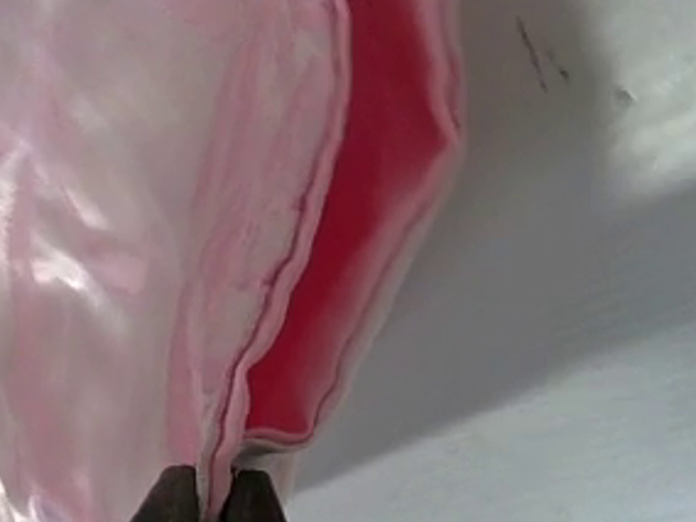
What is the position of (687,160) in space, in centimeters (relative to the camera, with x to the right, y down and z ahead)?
(5.8, -1.7, 17.5)

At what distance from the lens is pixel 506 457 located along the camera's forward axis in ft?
0.682

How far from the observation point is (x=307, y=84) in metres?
0.183

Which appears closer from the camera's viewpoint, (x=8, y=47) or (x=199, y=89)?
(x=199, y=89)

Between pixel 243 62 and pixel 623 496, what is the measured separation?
0.119 meters

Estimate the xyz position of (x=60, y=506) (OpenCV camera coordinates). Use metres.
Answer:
(-0.089, 0.075, 0.284)

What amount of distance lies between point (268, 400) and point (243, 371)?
1.5cm

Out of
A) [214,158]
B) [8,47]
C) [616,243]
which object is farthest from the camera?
[8,47]

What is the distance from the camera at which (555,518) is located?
0.207 meters

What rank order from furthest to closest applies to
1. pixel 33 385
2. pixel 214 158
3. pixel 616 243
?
pixel 33 385, pixel 214 158, pixel 616 243

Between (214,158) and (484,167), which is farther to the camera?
(214,158)

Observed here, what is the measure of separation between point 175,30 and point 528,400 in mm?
112

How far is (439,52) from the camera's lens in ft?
0.614

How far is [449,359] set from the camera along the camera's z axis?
0.205 m

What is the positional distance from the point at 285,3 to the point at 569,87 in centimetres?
5.6

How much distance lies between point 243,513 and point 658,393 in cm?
10.1

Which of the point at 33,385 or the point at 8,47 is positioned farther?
the point at 33,385

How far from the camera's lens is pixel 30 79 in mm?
249

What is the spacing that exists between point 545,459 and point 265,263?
0.253ft

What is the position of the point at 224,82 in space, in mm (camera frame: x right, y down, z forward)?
(-27, -38, 213)

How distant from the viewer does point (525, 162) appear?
18.9 centimetres

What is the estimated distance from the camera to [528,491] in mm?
208

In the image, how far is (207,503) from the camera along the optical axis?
122 mm
